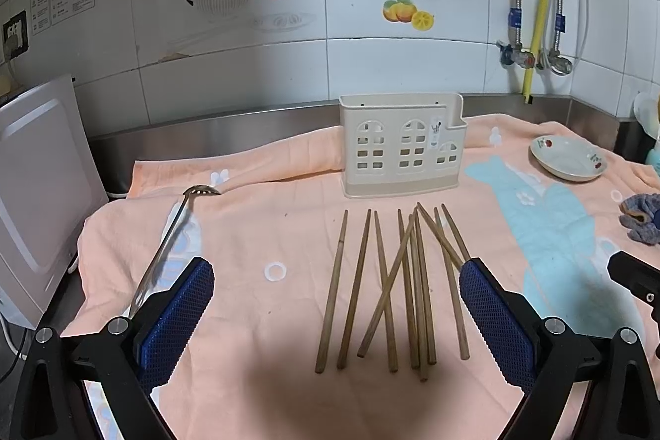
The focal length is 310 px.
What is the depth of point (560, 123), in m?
0.585
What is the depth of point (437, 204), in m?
0.441
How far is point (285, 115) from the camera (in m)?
0.495
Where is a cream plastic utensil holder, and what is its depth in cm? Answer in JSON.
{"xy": [403, 141], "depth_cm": 42.3}
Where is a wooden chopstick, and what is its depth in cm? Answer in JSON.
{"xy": [340, 247], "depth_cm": 36.4}
